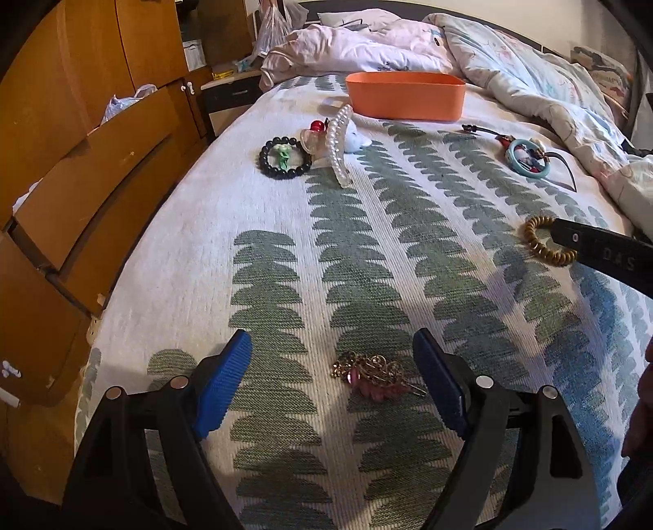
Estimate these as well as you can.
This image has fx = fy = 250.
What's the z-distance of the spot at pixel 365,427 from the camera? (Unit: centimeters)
Estimated at 10.4 centimeters.
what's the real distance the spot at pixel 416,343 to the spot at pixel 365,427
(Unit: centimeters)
roughly 4.8 centimeters
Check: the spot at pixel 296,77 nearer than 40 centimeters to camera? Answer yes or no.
No.
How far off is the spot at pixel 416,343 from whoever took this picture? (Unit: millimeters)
The depth is 104 millimeters.
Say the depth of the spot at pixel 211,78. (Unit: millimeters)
The depth is 1206 millimeters.
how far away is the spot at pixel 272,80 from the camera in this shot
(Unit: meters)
Around 0.731 meters.
